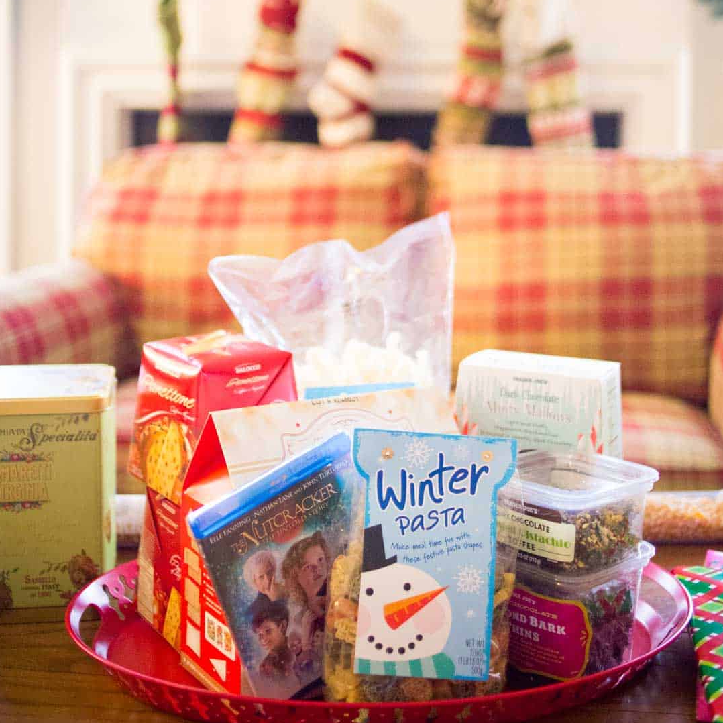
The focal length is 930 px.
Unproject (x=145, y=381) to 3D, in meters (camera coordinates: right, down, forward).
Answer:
(-0.15, 0.01, 0.66)

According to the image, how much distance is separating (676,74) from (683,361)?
4.14 ft

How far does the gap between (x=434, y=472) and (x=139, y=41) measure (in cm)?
250

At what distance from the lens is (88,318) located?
1668 mm

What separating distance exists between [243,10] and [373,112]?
0.47 m

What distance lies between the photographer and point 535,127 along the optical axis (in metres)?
2.52

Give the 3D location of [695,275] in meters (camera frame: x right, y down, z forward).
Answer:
(0.61, -0.16, 1.69)

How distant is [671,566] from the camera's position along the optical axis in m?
0.79

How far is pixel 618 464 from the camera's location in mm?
619

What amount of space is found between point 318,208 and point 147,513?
1233 mm

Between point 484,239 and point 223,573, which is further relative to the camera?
point 484,239

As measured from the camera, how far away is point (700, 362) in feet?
5.51

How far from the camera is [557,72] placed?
8.10 feet

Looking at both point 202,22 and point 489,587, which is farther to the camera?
point 202,22

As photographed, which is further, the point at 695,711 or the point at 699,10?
the point at 699,10

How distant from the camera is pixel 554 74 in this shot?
8.11 ft

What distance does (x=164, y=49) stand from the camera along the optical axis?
253 centimetres

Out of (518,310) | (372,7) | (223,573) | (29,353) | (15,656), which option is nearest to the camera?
(223,573)

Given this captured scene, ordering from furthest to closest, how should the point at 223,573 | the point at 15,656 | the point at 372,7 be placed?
the point at 372,7 → the point at 15,656 → the point at 223,573

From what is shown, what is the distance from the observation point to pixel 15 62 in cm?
273

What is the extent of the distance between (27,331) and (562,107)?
1.59 m

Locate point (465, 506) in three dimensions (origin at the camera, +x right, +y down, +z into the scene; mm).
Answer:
(59, 82, 531)

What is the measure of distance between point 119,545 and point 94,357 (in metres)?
0.90
